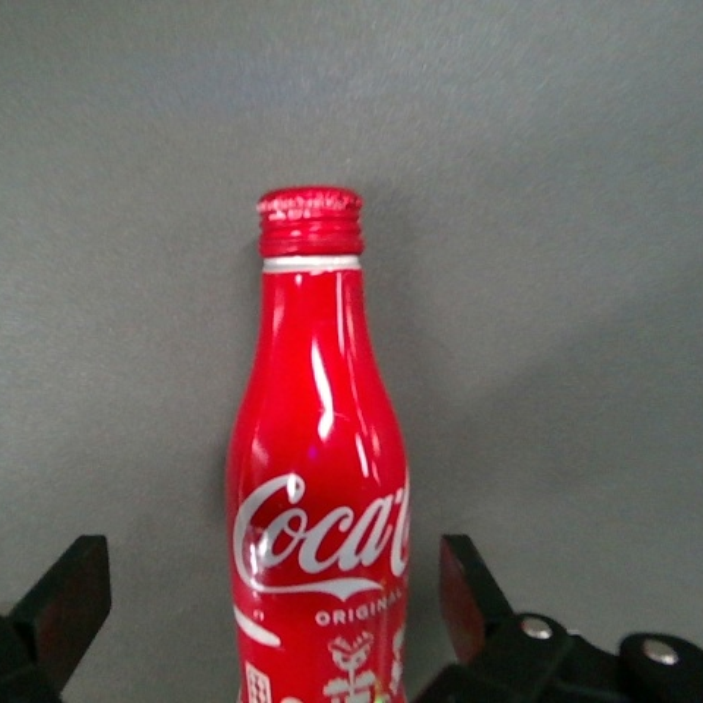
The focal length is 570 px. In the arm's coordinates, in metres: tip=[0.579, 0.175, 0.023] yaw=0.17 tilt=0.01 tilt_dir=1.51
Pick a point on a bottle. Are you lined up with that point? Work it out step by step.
Bottle: pixel (315, 467)
Where the gripper would land: (268, 545)
Offset right in the picture ~ 0.013 m
Offset up in the picture ~ 0.026 m
Picture right, in the arm's axes = (cos(yaw), sin(yaw)) = (cos(0.17), sin(0.17)) = (0.986, 0.169)
Picture up, in the arm's axes = (-sin(yaw), cos(yaw)) = (-0.169, 0.986)
Move = offset right * picture right + offset up * picture up = 0.013 * (0.986, 0.169) + 0.026 * (-0.169, 0.986) = (0.008, 0.028) m
New position = tip + move = (0.579, 0.175) + (0.008, 0.028) = (0.587, 0.203) m
Distance to move = sqrt(0.008**2 + 0.028**2) = 0.029 m
Lined up (within 0.02 m)? 0.029 >= 0.02, so no
